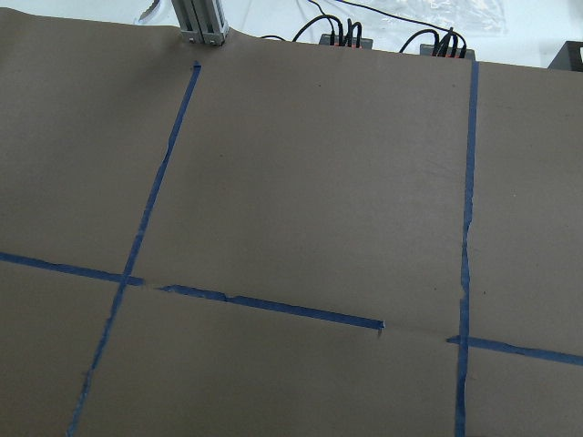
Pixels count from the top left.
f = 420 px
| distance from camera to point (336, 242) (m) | 0.509 |
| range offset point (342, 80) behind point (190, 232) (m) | 0.082 |
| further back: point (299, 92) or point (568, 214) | point (299, 92) |
